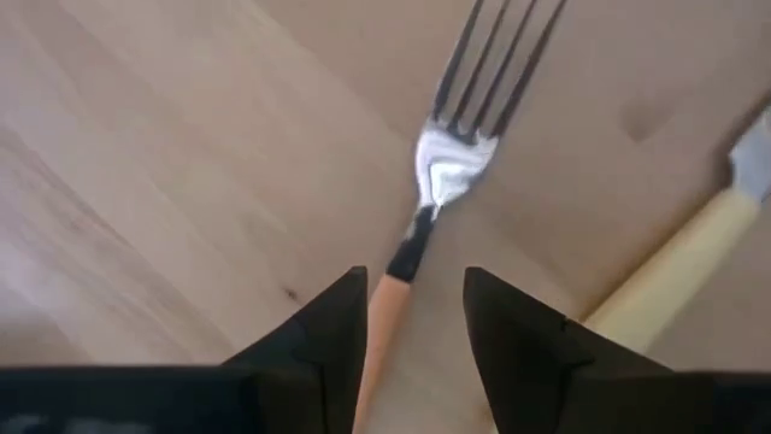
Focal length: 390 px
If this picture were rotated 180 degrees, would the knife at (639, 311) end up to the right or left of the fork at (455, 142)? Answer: left
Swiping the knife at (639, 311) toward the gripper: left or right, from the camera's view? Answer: left
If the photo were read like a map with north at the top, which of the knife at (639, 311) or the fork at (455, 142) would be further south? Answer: the knife
